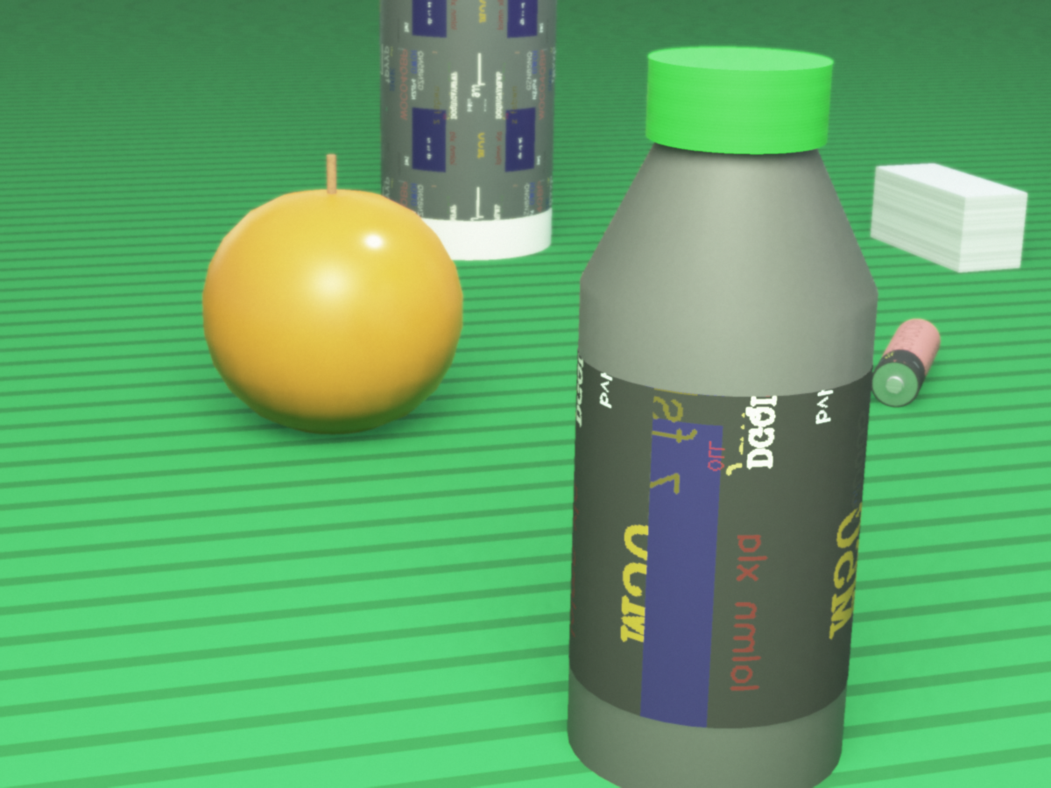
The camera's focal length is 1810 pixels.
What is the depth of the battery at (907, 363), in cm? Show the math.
True size ≈ 1.4 cm
Opposite edges: (885, 352), (927, 373)
Apparent size = √((927 - 885)² + (373 - 352)²) = 47 px
Distance from the camera = focal length · true size / apparent size = 1810 · 1.4 / 47 = 53.9 cm
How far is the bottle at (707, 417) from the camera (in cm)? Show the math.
True size ≈ 4.9 cm
Opposite edges: (576, 413), (868, 424)
Apparent size = √((868 - 576)² + (424 - 413)²) = 292 px
Distance from the camera = focal length · true size / apparent size = 1810 · 4.9 / 292 = 30.4 cm
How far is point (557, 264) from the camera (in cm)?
68.9
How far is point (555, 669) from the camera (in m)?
0.360
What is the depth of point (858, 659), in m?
0.366
